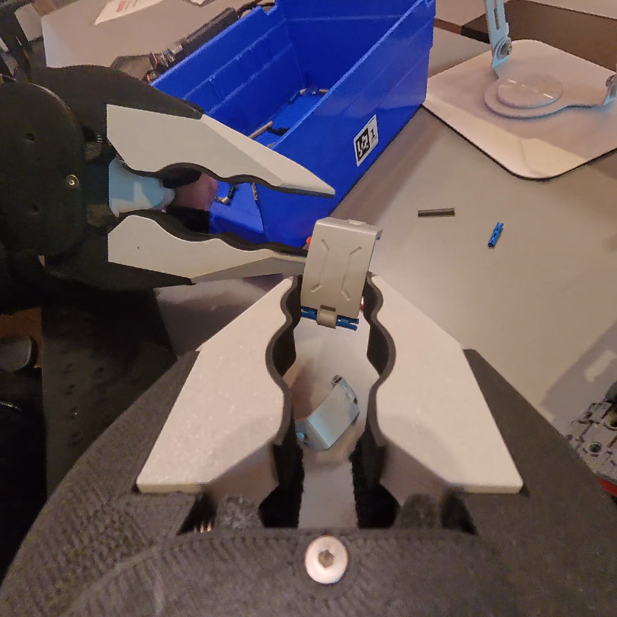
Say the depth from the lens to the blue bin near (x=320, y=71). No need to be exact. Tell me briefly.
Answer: About 47 cm from the camera.
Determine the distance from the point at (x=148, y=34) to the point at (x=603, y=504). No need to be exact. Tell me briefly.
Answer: Around 116 cm, point to point.
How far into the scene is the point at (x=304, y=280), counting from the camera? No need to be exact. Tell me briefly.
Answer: 14 cm from the camera.
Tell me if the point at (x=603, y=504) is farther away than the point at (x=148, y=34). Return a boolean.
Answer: False
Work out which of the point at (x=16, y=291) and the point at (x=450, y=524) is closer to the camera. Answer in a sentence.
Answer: The point at (x=450, y=524) is closer.
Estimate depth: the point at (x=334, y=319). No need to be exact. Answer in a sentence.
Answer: The point at (x=334, y=319) sits about 14 cm away.
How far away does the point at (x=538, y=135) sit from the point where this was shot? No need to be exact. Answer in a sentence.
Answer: The depth is 33 cm.
